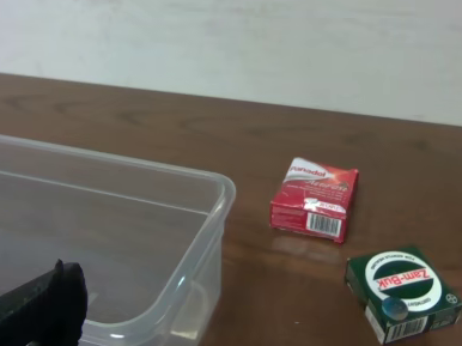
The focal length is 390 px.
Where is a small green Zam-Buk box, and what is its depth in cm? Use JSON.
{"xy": [413, 305], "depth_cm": 26.9}
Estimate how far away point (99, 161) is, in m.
0.280
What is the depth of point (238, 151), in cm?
49.2
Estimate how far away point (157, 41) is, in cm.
62.0
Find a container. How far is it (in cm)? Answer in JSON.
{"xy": [13, 204], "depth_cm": 32.6}
